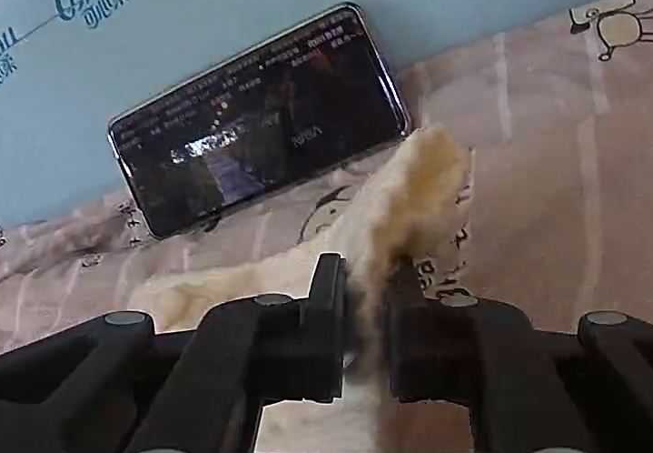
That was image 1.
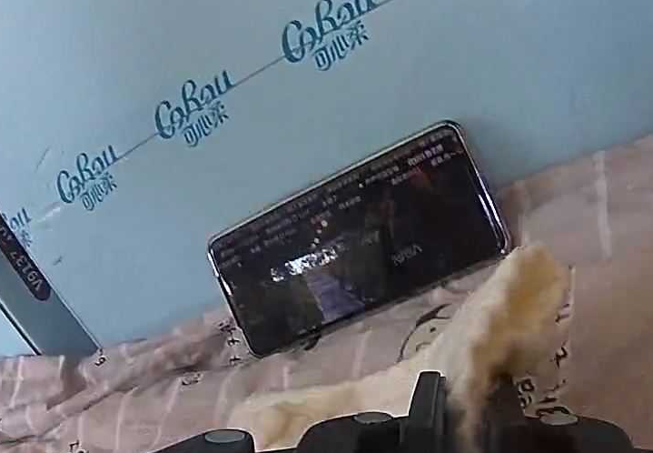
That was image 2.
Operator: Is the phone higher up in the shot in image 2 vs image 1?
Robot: no
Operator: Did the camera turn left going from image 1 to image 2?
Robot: yes
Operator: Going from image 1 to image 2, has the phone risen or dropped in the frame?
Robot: dropped
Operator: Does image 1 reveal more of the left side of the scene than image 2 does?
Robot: no
